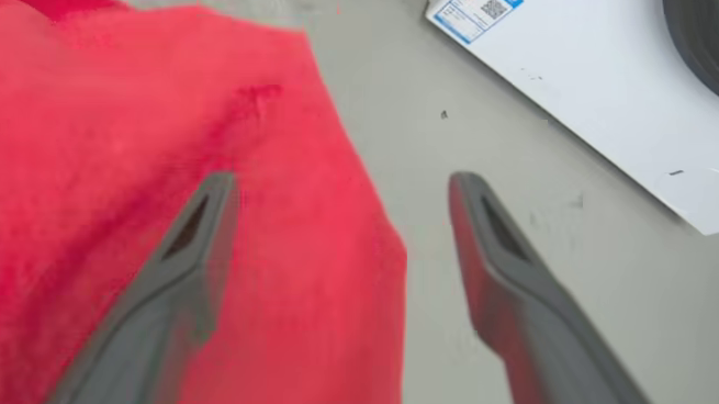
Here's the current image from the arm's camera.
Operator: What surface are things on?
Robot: A plain grey surface
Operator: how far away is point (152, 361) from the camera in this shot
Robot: 7.0 cm.
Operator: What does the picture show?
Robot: A gripper's two grey and red fingers are above a grey surface with a red cloth on the left and a white object with a label at the top right.
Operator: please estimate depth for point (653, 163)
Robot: 90.9 cm.
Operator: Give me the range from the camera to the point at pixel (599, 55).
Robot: 77.1 cm.
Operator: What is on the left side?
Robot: A red cloth
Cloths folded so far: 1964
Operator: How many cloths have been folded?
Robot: 1964 cloths
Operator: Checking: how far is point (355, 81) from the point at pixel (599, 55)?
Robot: 36.0 cm.
